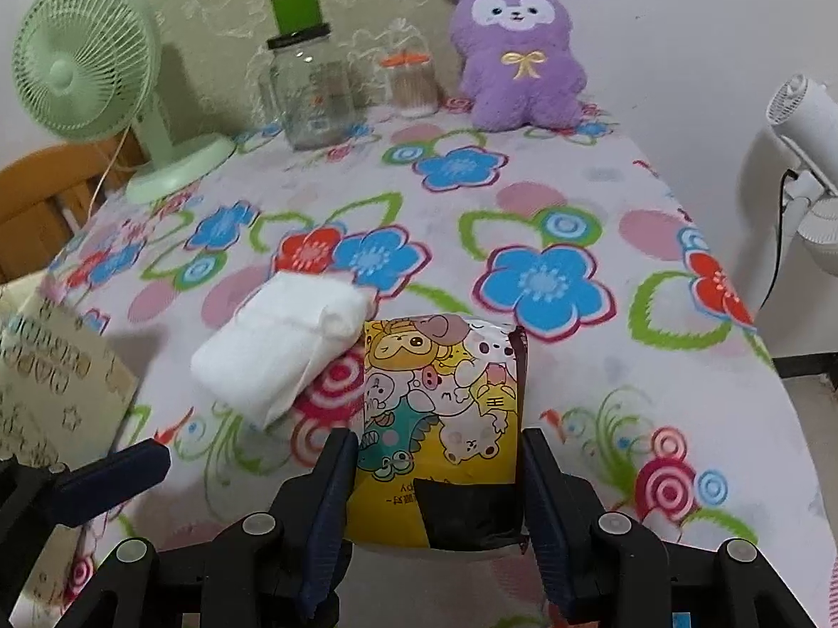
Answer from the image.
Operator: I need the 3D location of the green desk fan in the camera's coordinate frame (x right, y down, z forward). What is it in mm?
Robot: (-356, -266, 301)
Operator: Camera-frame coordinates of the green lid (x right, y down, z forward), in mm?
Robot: (-143, -328, 349)
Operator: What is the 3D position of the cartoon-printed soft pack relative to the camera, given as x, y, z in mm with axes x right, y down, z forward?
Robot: (1, 22, 117)
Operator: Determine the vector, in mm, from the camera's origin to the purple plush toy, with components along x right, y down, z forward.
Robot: (85, -287, 378)
